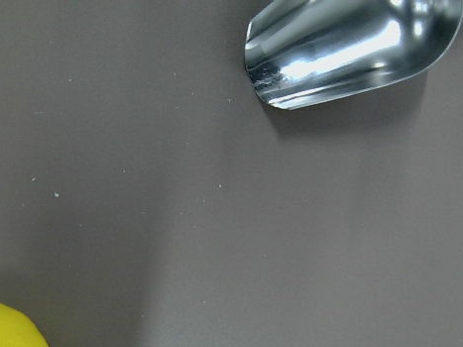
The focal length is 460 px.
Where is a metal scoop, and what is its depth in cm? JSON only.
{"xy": [352, 49], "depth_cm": 31.4}
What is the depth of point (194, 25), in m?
0.332
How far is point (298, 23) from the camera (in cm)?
31.2
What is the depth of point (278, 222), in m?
0.339
